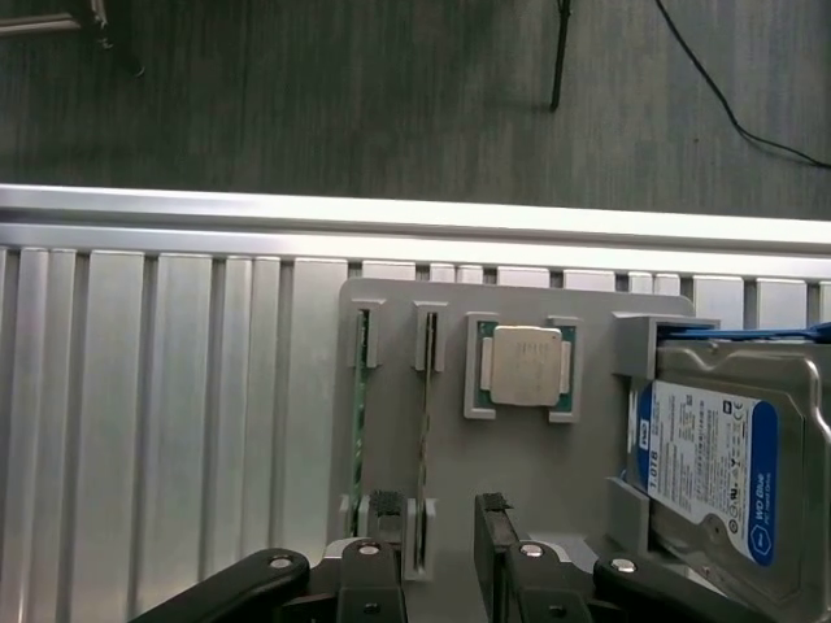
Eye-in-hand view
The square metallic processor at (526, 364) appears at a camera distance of 11.0 in.
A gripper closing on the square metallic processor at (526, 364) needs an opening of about 1.5 in.
